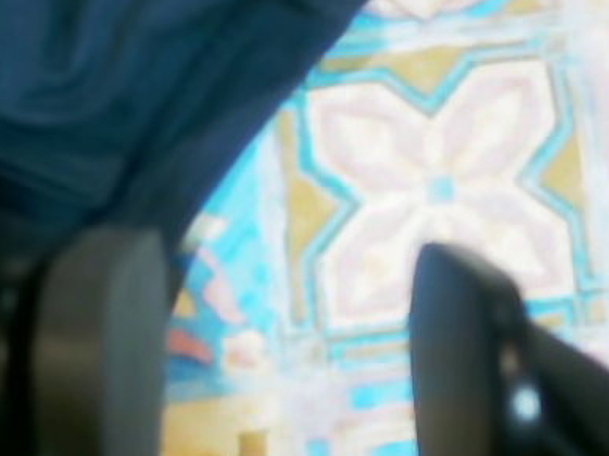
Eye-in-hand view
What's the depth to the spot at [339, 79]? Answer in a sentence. The distance from the camera to the spot at [339, 79] comes out to 238mm.
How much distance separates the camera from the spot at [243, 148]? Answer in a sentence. The estimated depth of the spot at [243, 148] from the camera is 226mm.
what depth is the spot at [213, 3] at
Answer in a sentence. The range from the camera to the spot at [213, 3] is 206mm.
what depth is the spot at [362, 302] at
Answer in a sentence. The z-distance from the camera to the spot at [362, 302] is 223mm.
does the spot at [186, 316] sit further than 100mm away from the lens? yep
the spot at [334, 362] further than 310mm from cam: nope
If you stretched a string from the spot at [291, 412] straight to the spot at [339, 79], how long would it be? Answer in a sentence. The real-world distance between the spot at [291, 412] and the spot at [339, 79] is approximately 90mm.
